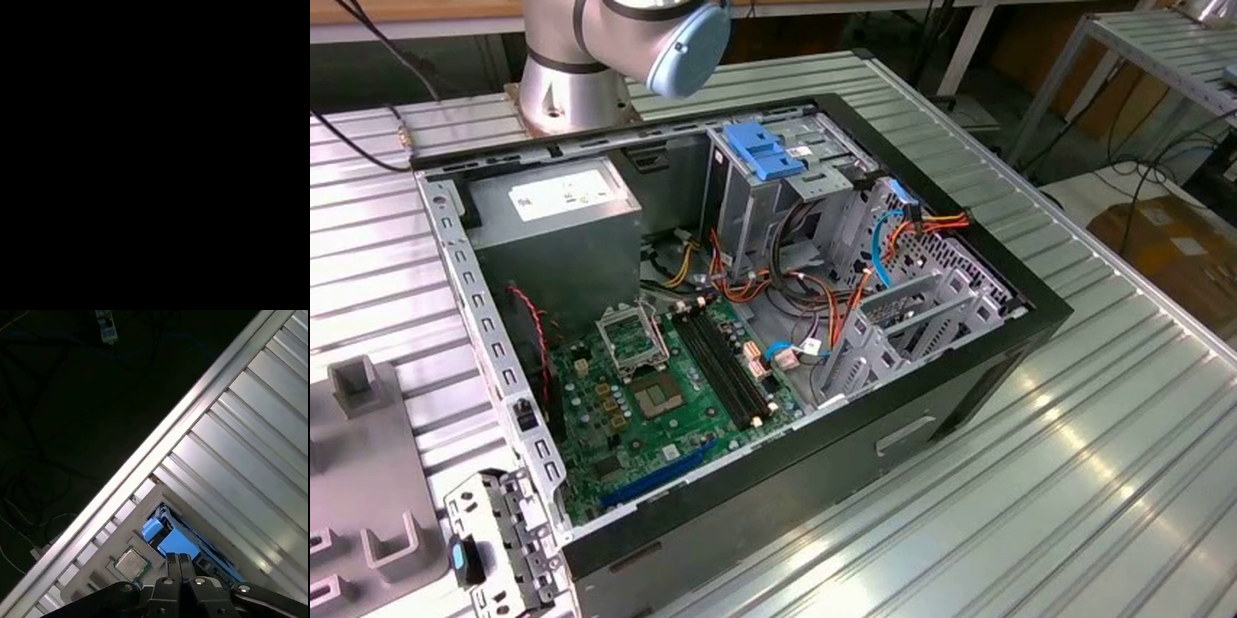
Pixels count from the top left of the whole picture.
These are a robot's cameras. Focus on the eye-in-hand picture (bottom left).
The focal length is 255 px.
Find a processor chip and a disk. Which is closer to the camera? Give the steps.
Processor chip: pixel (130, 562), depth: about 32.8 cm
Disk: pixel (171, 543), depth: about 19.2 cm
Depths: 19.2 < 32.8
Closer: disk
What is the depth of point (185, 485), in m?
0.351
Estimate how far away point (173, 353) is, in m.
1.209
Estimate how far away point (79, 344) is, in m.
1.189
